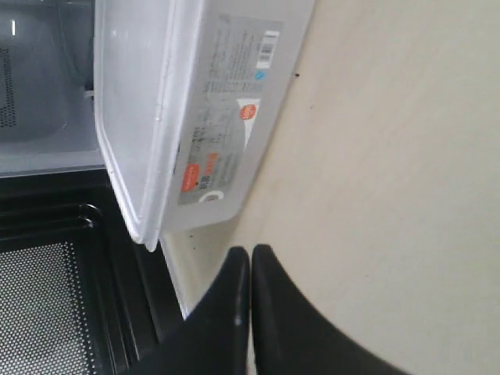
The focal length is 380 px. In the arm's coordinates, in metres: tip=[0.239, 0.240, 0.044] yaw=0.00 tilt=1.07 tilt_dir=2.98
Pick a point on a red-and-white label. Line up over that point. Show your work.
Red-and-white label: pixel (248, 112)
Going straight down, the gripper lands at: (380, 248)
Error right in the image ≈ -0.066 m
Error up in the image ≈ 0.047 m
Image right, in the arm's axes = (cos(yaw), sin(yaw)) = (cos(0.00), sin(0.00)) = (1.000, 0.000)
Image up, in the arm's axes = (-sin(yaw), cos(yaw)) = (0.000, 1.000)
Move = error right · image right + error up · image up = -0.066 · (1.000, 0.000) + 0.047 · (0.000, 1.000) = (-0.066, 0.047) m
Goal = tip + move = (0.239, 0.240) + (-0.066, 0.047) = (0.173, 0.287) m
Distance to move = √((-0.066)² + 0.047²) = 0.081 m
Lined up before moving (within 0.02 m)? 0.081 ≥ 0.02, so no
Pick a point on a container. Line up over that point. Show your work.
Container: pixel (226, 101)
Going straight down, the gripper lands at: (380, 248)
Error right in the image ≈ -0.062 m
Error up in the image ≈ 0.053 m
Image right, in the arm's axes = (cos(yaw), sin(yaw)) = (cos(0.00), sin(0.00)) = (1.000, 0.000)
Image up, in the arm's axes = (-sin(yaw), cos(yaw)) = (0.000, 1.000)
Move = error right · image right + error up · image up = -0.062 · (1.000, 0.000) + 0.053 · (0.000, 1.000) = (-0.062, 0.053) m
Goal = tip + move = (0.239, 0.240) + (-0.062, 0.053) = (0.177, 0.293) m
Distance to move = √((-0.062)² + 0.053²) = 0.082 m
Lined up before moving (within 0.02 m)? 0.082 ≥ 0.02, so no
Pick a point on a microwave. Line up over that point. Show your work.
Microwave: pixel (39, 93)
Going straight down, the gripper lands at: (380, 248)
Error right in the image ≈ -0.392 m
Error up in the image ≈ 0.047 m
Image right, in the arm's axes = (cos(yaw), sin(yaw)) = (cos(0.00), sin(0.00)) = (1.000, 0.000)
Image up, in the arm's axes = (-sin(yaw), cos(yaw)) = (0.000, 1.000)
Move = error right · image right + error up · image up = -0.392 · (1.000, 0.000) + 0.047 · (0.000, 1.000) = (-0.392, 0.047) m
Goal = tip + move = (0.239, 0.240) + (-0.392, 0.047) = (-0.153, 0.287) m
Distance to move = √((-0.392)² + 0.047²) = 0.395 m
Lined up before moving (within 0.02 m)? 0.395 ≥ 0.02, so no
